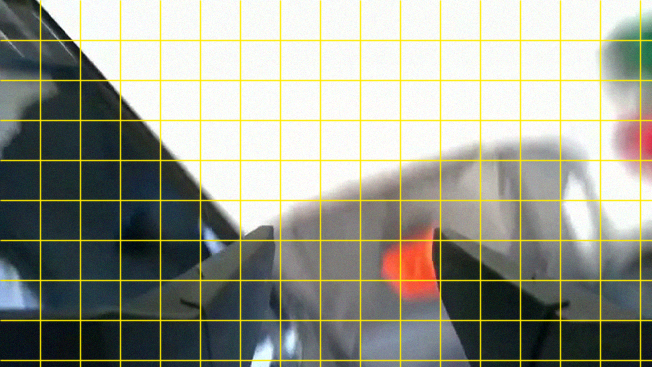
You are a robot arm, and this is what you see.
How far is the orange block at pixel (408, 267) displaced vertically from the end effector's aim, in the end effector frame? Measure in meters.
0.100 down
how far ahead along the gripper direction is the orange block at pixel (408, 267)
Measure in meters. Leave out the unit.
0.128
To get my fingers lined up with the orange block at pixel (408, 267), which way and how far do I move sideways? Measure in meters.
0.057 right
